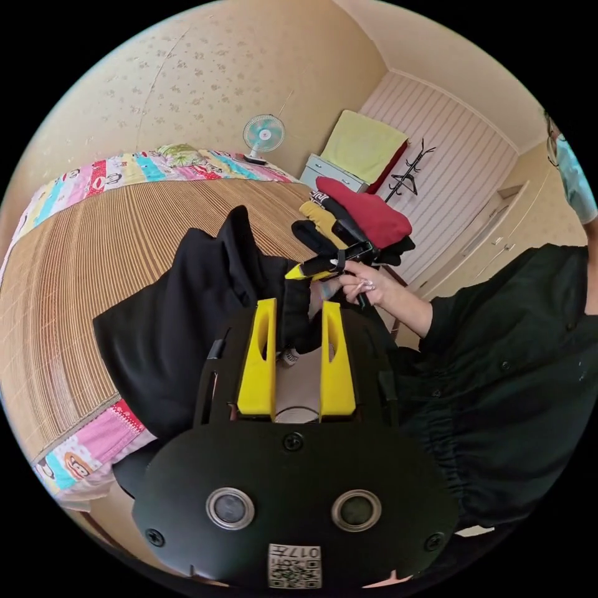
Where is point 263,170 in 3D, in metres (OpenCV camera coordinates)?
(-0.338, -1.157, 1.241)

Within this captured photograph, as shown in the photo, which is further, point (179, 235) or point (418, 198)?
point (418, 198)

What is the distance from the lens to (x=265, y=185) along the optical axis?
1012 mm

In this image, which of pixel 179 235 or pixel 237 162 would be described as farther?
pixel 237 162

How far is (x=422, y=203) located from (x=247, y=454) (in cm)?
296.1

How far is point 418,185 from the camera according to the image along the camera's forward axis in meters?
1.82

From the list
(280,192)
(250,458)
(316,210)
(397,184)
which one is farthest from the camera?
(397,184)

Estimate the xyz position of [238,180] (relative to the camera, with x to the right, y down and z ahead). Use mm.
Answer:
(-401, -784, 909)

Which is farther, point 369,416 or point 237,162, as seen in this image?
point 237,162

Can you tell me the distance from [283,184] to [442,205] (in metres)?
2.25

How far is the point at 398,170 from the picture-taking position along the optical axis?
1.83 metres

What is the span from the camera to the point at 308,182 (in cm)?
221.1

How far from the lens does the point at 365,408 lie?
0.199ft

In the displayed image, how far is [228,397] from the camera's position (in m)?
0.06

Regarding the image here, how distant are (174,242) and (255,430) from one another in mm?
578

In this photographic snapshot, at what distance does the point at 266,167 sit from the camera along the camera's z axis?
1338mm

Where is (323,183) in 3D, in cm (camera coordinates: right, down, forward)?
(8.9, -50.8, 63.2)

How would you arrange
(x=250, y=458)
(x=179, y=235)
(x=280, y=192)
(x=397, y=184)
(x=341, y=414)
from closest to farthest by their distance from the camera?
1. (x=250, y=458)
2. (x=341, y=414)
3. (x=179, y=235)
4. (x=280, y=192)
5. (x=397, y=184)

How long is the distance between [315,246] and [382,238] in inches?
11.27

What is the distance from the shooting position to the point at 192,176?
2.421 ft

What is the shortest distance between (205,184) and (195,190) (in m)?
0.11

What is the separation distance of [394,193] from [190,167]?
2533 mm

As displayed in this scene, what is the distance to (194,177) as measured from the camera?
29.10 inches
